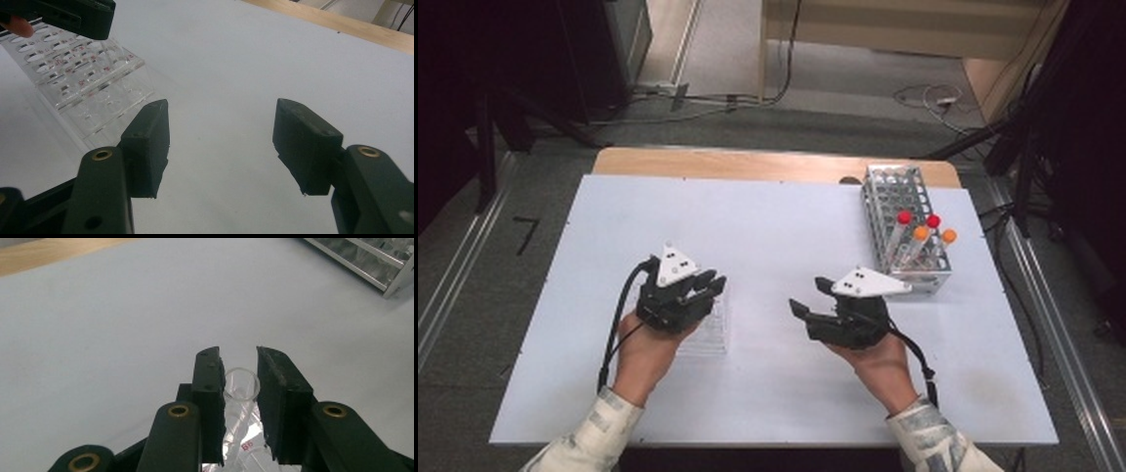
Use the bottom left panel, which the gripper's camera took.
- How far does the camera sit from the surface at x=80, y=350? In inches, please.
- The surface at x=80, y=350 sits about 9.6 inches away.
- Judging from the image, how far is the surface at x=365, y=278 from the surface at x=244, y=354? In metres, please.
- They're about 0.193 metres apart.
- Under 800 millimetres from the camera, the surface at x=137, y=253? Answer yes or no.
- Yes
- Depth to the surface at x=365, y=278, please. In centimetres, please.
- 31.9 centimetres, roughly.
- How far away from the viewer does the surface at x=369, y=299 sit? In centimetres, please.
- 30.8 centimetres from the camera.
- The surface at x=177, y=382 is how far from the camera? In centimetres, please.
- 22.7 centimetres from the camera.
